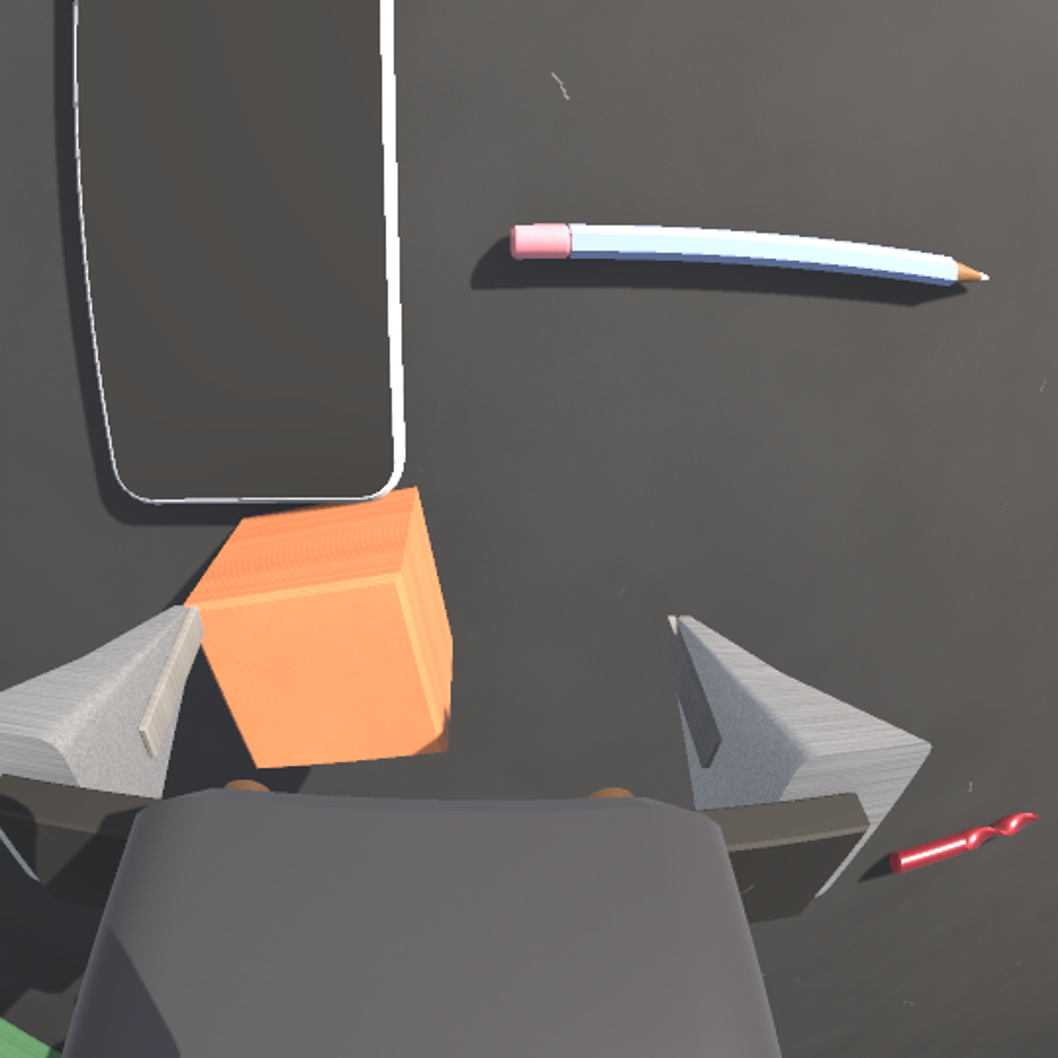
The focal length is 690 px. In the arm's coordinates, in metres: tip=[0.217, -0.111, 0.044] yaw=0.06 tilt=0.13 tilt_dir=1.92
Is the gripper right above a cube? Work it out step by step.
Cube: at (330, 633)
Spot straight below the gripper: (445, 482)
Error right in the picture ≈ -0.021 m
Error up in the picture ≈ -0.015 m
Picture right, in the arm's axes = (cos(yaw), sin(yaw)) = (cos(0.06), sin(0.06)) = (0.998, 0.060)
Picture up, in the arm's axes = (-sin(yaw), cos(yaw)) = (-0.060, 0.998)
Move = error right × picture right + error up × picture up = -0.021 × (0.998, 0.060) + (-0.015) × (-0.060, 0.998) = (-0.020, -0.016) m
Target = tip + move = (0.217, -0.111) + (-0.020, -0.016) = (0.197, -0.127) m
Distance to move = √((-0.020)² + (-0.016)²) = 0.026 m
Lined up (within 0.02 m)? 0.026 ≥ 0.02, so no
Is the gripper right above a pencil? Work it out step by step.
Pencil: at (735, 251)
Spot straight below the gripper: (445, 482)
Error right in the picture ≈ 0.065 m
Error up in the picture ≈ 0.063 m
Picture right, in the arm's axes = (cos(yaw), sin(yaw)) = (cos(0.06), sin(0.06)) = (0.998, 0.060)
Picture up, in the arm's axes = (-sin(yaw), cos(yaw)) = (-0.060, 0.998)
Move = error right × picture right + error up × picture up = 0.065 × (0.998, 0.060) + 0.063 × (-0.060, 0.998) = (0.061, 0.067) m
Target = tip + move = (0.217, -0.111) + (0.061, 0.067) = (0.278, -0.044) m
Distance to move = √(0.061² + 0.067²) = 0.091 m
Lined up (within 0.02 m)? 0.091 ≥ 0.02, so no
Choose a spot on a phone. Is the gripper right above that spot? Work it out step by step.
Phone: at (241, 245)
Spot straight below the gripper: (445, 482)
Error right in the picture ≈ -0.047 m
Error up in the picture ≈ 0.059 m
Picture right, in the arm's axes = (cos(yaw), sin(yaw)) = (cos(0.06), sin(0.06)) = (0.998, 0.060)
Picture up, in the arm's axes = (-sin(yaw), cos(yaw)) = (-0.060, 0.998)
Move = error right × picture right + error up × picture up = -0.047 × (0.998, 0.060) + 0.059 × (-0.060, 0.998) = (-0.050, 0.056) m
Target = tip + move = (0.217, -0.111) + (-0.050, 0.056) = (0.167, -0.055) m
Distance to move = √((-0.050)² + 0.056²) = 0.075 m
Lined up (within 0.02 m)? 0.075 ≥ 0.02, so no
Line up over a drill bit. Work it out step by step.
Drill bit: at (957, 843)
Spot straight below the gripper: (445, 482)
Error right in the picture ≈ 0.231 m
Error up in the picture ≈ -0.152 m
Picture right, in the arm's axes = (cos(yaw), sin(yaw)) = (cos(0.06), sin(0.06)) = (0.998, 0.060)
Picture up, in the arm's axes = (-sin(yaw), cos(yaw)) = (-0.060, 0.998)
Move = error right × picture right + error up × picture up = 0.231 × (0.998, 0.060) + (-0.152) × (-0.060, 0.998) = (0.240, -0.138) m
Target = tip + move = (0.217, -0.111) + (0.240, -0.138) = (0.457, -0.249) m
Distance to move = √(0.240² + (-0.138)²) = 0.277 m
Lined up before the move (within 0.02 m)? 0.277 ≥ 0.02, so no
